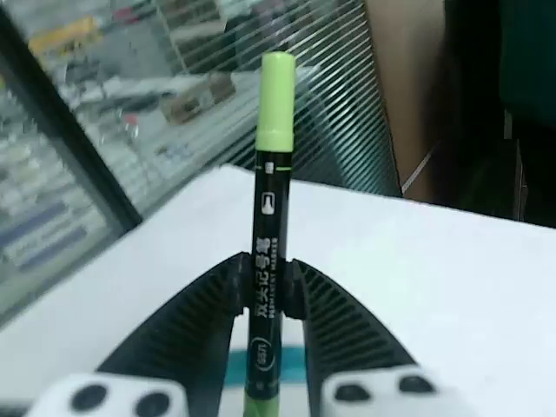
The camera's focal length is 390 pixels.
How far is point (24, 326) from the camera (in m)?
0.519
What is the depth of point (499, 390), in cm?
29.1
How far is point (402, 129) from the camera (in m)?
1.312
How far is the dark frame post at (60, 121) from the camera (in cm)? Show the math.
Real size ≈ 5.1 cm
Edges: (43, 132), (72, 114)
Size in pixels = √((72 − 43)² + (132 − 114)²) = 34 px
Depth = focal length × real size ÷ size in pixels = 390 × 5.1 ÷ 34 = 58.5 cm
